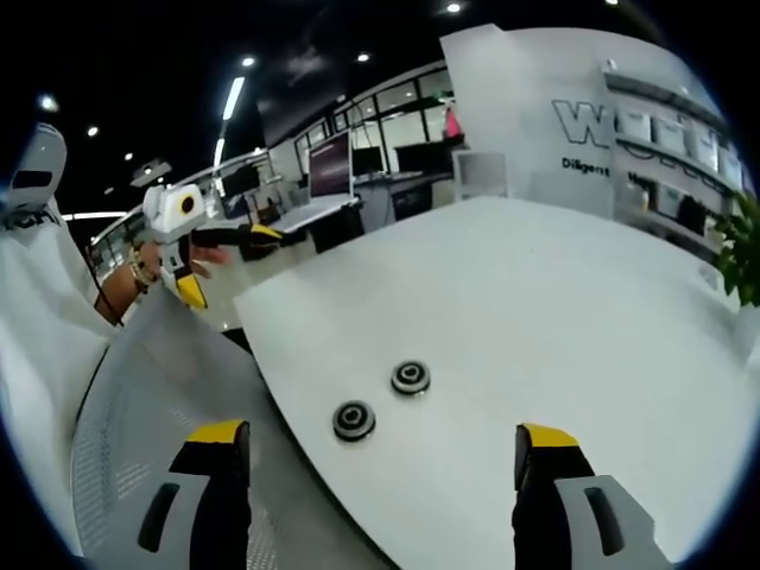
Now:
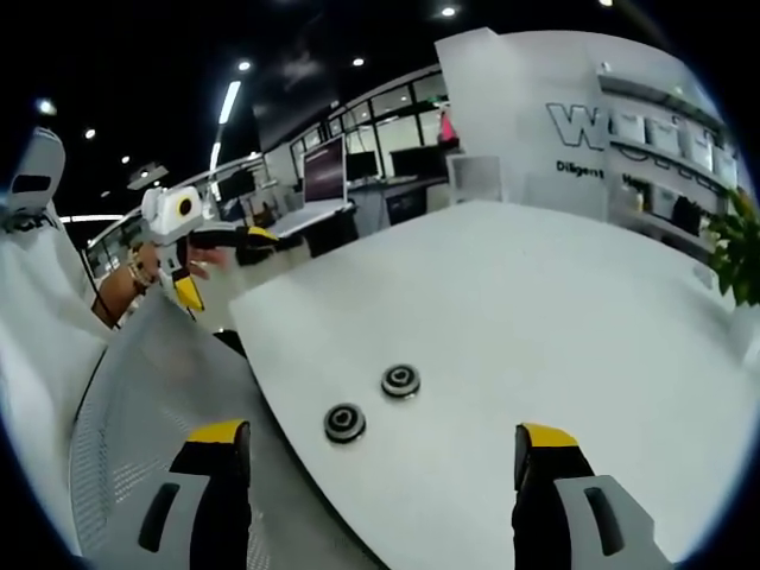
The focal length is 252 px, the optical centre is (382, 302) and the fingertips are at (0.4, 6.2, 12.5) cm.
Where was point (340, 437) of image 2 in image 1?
[349, 435]
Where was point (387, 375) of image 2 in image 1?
[397, 372]
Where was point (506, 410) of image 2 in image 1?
[513, 407]
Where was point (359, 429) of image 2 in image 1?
[369, 427]
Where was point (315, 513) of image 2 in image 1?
[322, 510]
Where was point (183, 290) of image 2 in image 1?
[186, 288]
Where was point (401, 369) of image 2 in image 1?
[412, 366]
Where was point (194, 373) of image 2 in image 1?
[197, 370]
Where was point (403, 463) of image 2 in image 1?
[413, 462]
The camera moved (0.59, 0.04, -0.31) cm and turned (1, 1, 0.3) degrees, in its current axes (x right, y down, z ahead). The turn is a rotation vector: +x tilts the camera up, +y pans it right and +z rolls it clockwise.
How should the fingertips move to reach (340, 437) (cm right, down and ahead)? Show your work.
Match in image 1: (349, 435)
Lens distortion: too large to triangulate
Depth by eye: about 21.6 cm
Right of the camera: about -4.1 cm
Down from the camera: about 13.1 cm
From the fingertips = (right, down, depth) - fingertips = (-4.1, 13.1, 21.6) - (0.4, 6.2, 12.5) = (-4.5, 6.9, 9.1) cm
Would the fingertips close on that exact spot? no
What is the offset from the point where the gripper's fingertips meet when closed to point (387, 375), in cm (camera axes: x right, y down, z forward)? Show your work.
Match in image 1: (397, 372)
Lens distortion: small
Corrected for the turn = (397, 372) rotated by (-1, -1, -0.3) degrees = (393, 377)
Shift in x = 393 - 387 = 6 px, too small to triangulate
Depth by eye: about 27.2 cm
Right of the camera: about 0.5 cm
Down from the camera: about 8.2 cm
From the fingertips = (right, down, depth) - fingertips = (0.5, 8.2, 27.2) - (0.4, 6.2, 12.5) = (0.1, 2.0, 14.7) cm
Would the fingertips close on that exact spot? no
